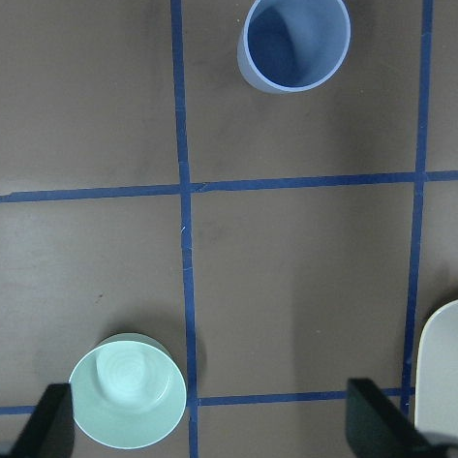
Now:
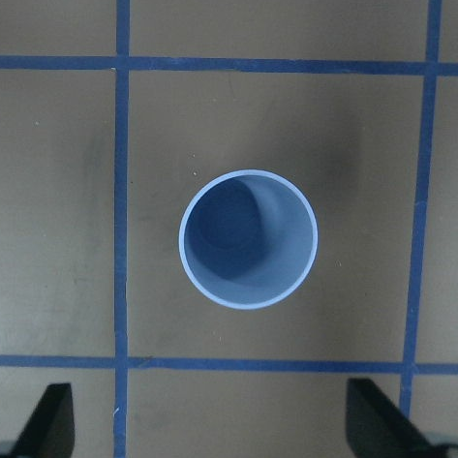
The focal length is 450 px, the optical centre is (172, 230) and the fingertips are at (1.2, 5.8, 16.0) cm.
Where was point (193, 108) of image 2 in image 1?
out of view
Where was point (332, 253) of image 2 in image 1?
[355, 82]
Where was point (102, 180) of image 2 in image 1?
[161, 32]
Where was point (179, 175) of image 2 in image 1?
[225, 23]
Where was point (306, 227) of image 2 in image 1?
[341, 29]
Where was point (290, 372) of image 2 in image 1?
[324, 186]
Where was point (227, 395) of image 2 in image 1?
[272, 209]
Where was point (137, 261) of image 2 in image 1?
[193, 101]
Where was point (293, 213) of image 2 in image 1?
[328, 22]
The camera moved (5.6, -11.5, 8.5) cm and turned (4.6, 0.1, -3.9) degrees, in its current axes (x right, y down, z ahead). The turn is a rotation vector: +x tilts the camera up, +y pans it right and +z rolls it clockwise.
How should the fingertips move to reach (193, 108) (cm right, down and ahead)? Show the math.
Match in image 1: out of view, so can't triangulate
Depth ≈ 34.7 cm
Right of the camera = (x − centre x) × depth ÷ focal length = (193 − 172) × 34.7 ÷ 450 = 1.6 cm
Down from the camera = (y − centre y) × depth ÷ focal length = (108 − 230) × 34.7 ÷ 450 = -9.4 cm
Offset = (right, down, depth) − fingertips = (1.6, -9.4, 34.7) − (1.2, 5.8, 16.0) = (0.4, -15.2, 18.7) cm
Is that point where the fingertips would close? no
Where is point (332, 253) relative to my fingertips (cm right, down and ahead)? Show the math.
Match in image 1: (355, 82)
Lens distortion: small
Without the rotation = (355, 82) rotated by (-4.6, -0.1, 3.9) degrees = (358, 133)
Disparity in y = 133 − 253 = -120 px
Pixels from centre = 133 − 230 = -97 px
Depth = (focal length × move down − pixels from centre × move ahead) ÷ disparity = (450 × (-11.5) − (-97) × 8.5) ÷ (-120) = (-5175 − (-824.5)) ÷ (-120) = -4350.5 ÷ (-120) = 36.3 cm
Right of the camera = (x − centre x) × depth ÷ focal length = (332 − 172) × 36.3 ÷ 450 = 12.9 cm
Down from the camera = (y − centre y) × depth ÷ focal length = (253 − 230) × 36.3 ÷ 450 = 1.9 cm
Offset = (right, down, depth) − fingertips = (12.9, 1.9, 36.3) − (1.2, 5.8, 16.0) = (11.7, -3.9, 20.3) cm
Is that point where the fingertips would close? no
